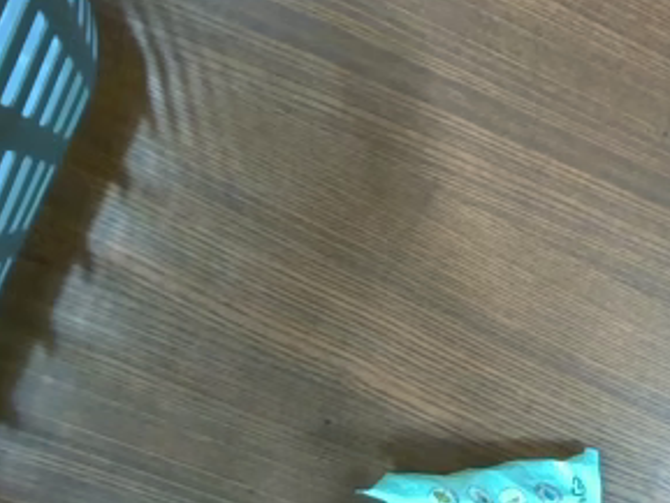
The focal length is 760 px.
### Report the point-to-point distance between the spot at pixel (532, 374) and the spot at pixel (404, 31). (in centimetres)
16.9

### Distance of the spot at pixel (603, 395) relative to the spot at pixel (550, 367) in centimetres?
3.1

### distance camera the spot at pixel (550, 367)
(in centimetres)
34.8

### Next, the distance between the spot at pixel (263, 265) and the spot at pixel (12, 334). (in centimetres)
10.9

